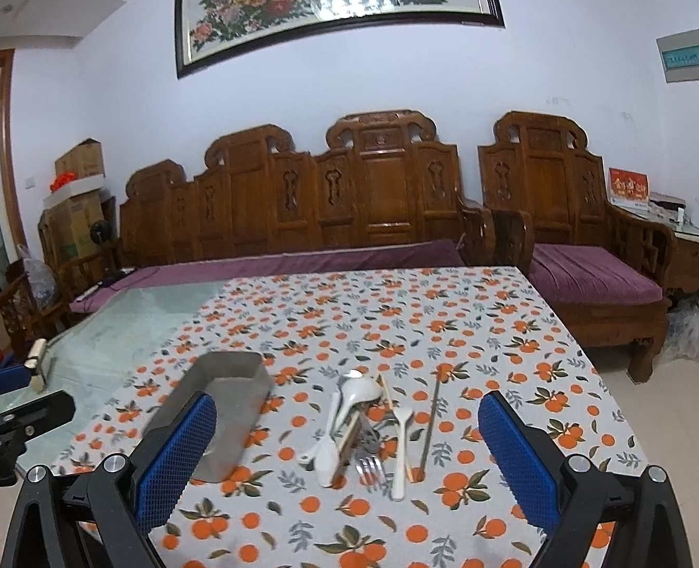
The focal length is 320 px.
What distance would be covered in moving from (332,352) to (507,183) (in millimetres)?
1264

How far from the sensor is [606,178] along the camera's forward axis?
1.21 meters

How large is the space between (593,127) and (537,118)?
356 millimetres

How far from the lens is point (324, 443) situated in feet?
1.13

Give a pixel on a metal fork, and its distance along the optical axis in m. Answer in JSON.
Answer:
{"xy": [368, 468], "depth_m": 0.320}

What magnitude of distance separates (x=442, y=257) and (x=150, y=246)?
5.639 feet

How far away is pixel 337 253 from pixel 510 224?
0.76 meters

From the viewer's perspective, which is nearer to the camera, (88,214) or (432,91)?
(432,91)

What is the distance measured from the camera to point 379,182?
1.46m

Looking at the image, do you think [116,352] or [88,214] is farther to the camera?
[88,214]

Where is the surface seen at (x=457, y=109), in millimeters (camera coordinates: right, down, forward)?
(515, -848, 1330)

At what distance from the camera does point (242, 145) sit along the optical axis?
154.1 cm

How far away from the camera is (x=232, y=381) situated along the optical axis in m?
0.49

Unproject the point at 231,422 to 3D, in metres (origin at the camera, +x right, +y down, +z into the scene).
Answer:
(-0.141, 0.163, 0.339)

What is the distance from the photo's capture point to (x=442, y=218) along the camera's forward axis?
1.43 meters

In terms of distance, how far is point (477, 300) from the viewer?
66.8 cm

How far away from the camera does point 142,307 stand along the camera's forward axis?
0.87 m

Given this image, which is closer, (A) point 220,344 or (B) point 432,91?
(A) point 220,344
